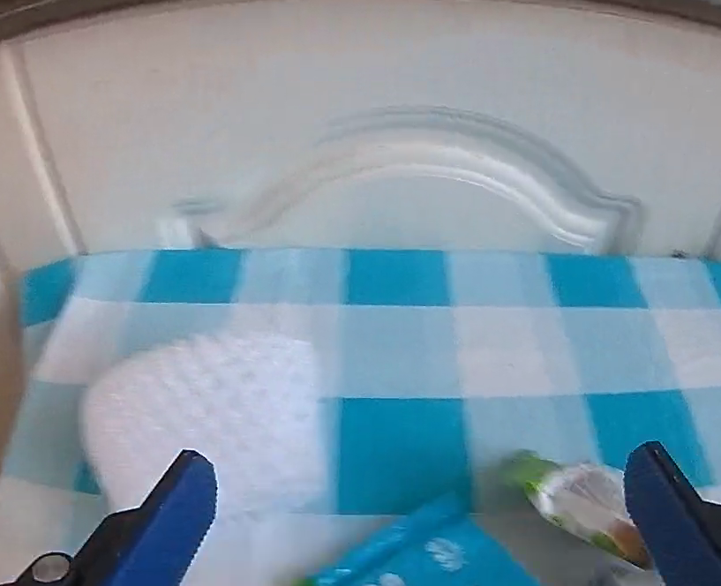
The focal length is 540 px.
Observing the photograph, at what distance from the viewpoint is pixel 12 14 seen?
19.6 cm

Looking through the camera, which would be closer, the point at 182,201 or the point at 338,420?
the point at 338,420

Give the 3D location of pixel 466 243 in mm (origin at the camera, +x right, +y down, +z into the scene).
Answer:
(61, -29, 308)

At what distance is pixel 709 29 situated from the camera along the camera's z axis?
0.681 feet

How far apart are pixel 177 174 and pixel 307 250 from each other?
0.279ft

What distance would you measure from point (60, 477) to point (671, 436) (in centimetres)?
28.0

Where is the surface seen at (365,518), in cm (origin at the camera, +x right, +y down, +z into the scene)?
(0.1, 8.7, 19.7)

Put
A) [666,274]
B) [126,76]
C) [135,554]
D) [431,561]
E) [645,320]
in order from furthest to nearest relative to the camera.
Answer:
[666,274]
[645,320]
[126,76]
[431,561]
[135,554]

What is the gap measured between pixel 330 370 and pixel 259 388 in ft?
0.238

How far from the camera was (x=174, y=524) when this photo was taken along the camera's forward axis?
0.298 feet

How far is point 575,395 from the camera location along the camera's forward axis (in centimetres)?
23.5

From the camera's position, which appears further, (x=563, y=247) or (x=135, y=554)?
(x=563, y=247)

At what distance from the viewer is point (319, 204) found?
29.1 cm

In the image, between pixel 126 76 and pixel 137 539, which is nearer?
pixel 137 539

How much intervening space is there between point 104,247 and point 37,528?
177 millimetres

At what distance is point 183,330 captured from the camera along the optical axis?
26.5 centimetres

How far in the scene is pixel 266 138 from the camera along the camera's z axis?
26.3 centimetres

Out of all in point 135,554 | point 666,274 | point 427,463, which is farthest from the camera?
point 666,274

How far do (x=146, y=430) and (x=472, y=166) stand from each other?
0.202 m

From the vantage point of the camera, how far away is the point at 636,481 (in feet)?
0.315

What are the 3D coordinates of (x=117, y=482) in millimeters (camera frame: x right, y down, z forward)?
(-86, 65, 168)

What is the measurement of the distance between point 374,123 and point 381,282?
8.4 centimetres

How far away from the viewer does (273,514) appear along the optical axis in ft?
0.648
